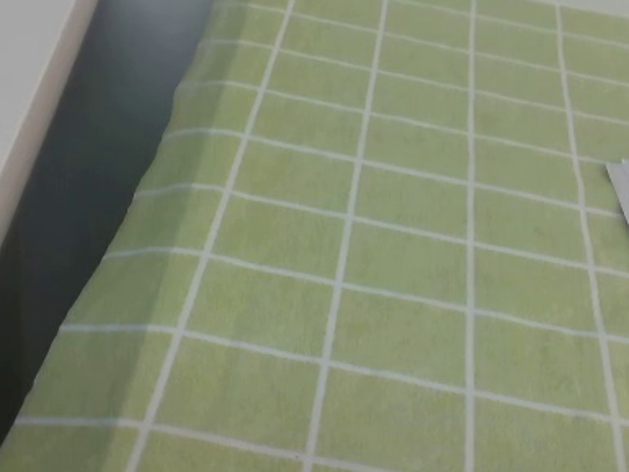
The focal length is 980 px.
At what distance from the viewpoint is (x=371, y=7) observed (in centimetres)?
55.4

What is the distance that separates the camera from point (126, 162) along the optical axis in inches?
27.75

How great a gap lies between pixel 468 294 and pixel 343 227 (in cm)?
5.6

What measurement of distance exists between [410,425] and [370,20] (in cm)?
29.1

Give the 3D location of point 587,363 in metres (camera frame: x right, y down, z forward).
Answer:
(0.097, 0.045, 0.347)

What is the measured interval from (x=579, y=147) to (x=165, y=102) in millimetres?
305

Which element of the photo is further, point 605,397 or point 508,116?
point 508,116

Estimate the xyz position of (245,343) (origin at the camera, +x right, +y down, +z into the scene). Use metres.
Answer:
(-0.023, 0.036, 0.328)

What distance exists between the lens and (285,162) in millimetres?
418

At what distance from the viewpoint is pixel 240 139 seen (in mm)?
426

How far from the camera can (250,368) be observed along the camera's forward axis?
1.046 feet

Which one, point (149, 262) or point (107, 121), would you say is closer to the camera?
point (149, 262)

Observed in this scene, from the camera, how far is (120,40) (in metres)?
0.64

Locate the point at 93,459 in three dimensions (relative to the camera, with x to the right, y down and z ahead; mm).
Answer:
(-62, 64, 282)

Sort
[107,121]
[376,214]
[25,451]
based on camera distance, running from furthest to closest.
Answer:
[107,121]
[376,214]
[25,451]

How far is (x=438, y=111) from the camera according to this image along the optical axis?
47.4 cm

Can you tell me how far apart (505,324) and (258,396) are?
0.330 ft

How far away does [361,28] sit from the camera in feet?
1.75

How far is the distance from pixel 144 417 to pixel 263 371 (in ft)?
0.14

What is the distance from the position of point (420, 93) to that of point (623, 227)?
0.406 feet

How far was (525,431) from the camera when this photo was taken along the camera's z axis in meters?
0.32

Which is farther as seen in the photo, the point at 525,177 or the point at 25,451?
the point at 525,177

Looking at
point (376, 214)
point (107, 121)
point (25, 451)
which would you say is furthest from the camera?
point (107, 121)
